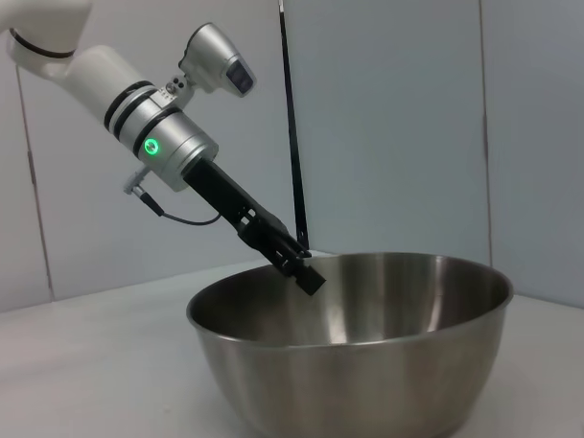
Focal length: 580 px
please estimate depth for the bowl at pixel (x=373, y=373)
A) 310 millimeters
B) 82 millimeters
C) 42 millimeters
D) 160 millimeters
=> A)
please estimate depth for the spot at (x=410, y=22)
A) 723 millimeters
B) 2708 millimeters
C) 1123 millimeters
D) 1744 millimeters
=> A)
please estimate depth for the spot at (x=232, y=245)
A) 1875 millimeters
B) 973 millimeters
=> B)
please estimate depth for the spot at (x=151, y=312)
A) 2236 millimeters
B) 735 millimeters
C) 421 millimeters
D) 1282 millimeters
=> B)
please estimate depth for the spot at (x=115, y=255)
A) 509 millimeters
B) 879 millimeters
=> B)
